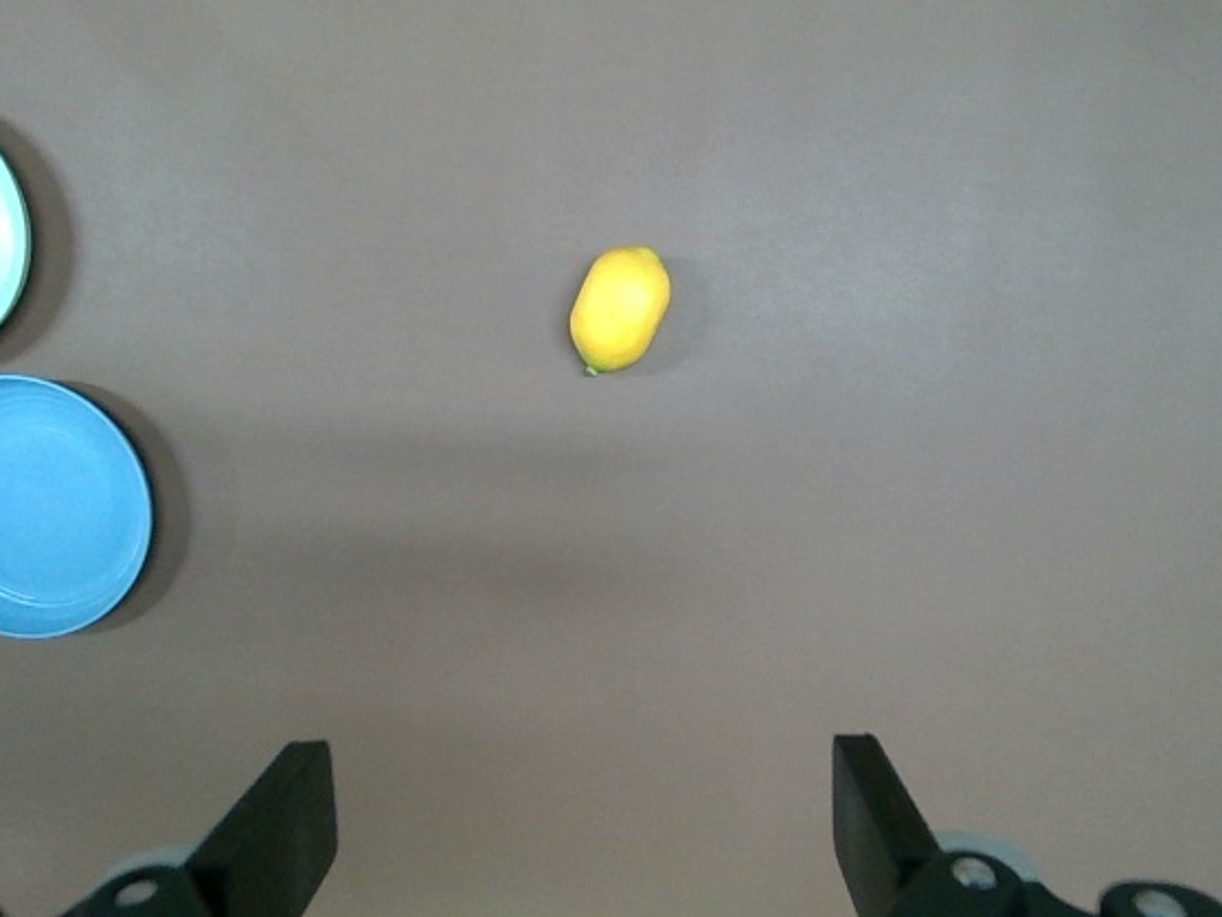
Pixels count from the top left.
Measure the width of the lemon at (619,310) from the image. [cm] 5.5 cm
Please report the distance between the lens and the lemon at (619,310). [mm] 541 mm
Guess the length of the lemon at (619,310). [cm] 9.1 cm
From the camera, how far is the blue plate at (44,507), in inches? 24.9 in
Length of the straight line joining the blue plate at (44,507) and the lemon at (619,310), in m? 0.464 m
